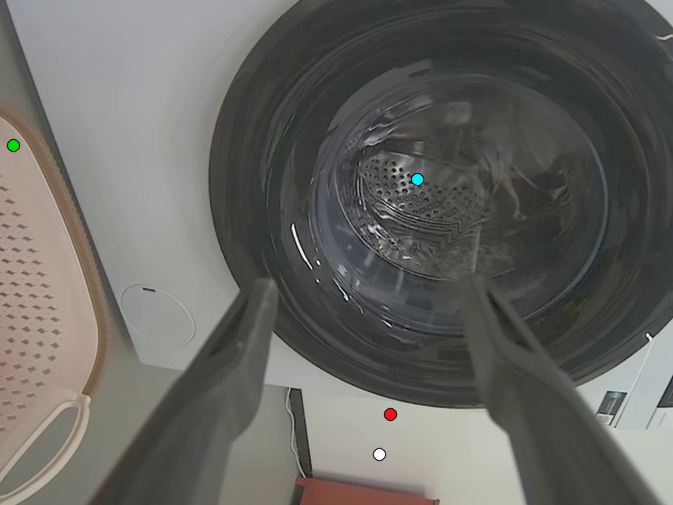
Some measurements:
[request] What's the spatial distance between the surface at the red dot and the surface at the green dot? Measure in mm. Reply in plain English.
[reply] About 1393 millimetres.
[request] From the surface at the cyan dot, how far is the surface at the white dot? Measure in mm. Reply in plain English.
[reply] Roughly 1435 millimetres in a straight line.
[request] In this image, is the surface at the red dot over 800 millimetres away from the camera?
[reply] Yes.
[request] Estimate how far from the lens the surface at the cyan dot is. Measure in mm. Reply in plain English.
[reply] Looks like 534 millimetres.
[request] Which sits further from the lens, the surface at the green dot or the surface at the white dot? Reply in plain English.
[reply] That would be the surface at the white dot.
